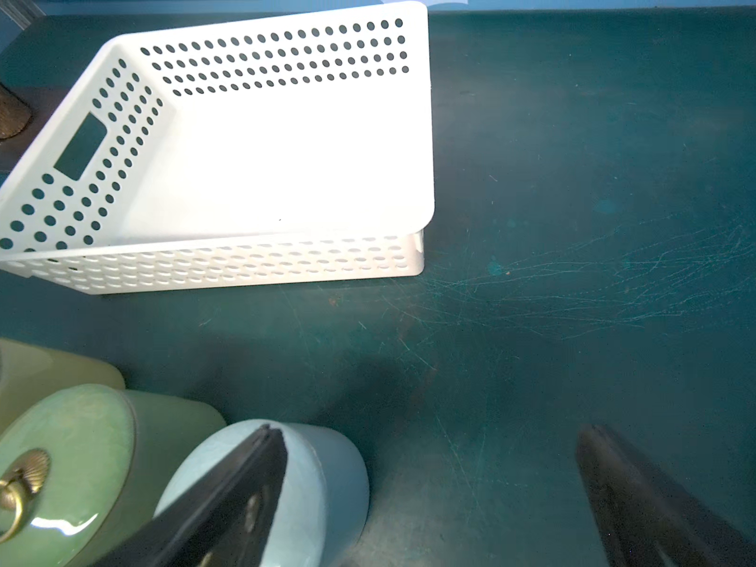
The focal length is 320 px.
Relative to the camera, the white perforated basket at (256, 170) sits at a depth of 0.353 meters.
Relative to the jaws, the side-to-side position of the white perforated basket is 0.190 meters left.
